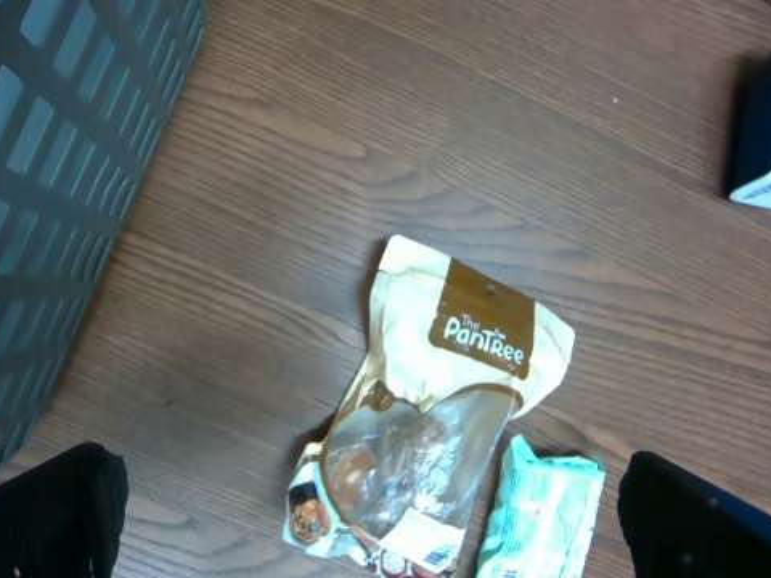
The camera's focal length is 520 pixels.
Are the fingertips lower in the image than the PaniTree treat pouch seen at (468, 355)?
yes

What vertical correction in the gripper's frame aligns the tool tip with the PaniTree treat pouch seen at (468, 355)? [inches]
down 4.4 in

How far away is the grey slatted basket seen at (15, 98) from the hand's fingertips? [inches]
6.4 in

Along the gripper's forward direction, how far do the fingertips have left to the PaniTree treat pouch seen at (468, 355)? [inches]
8.2 in

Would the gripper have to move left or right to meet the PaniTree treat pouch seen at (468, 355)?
right

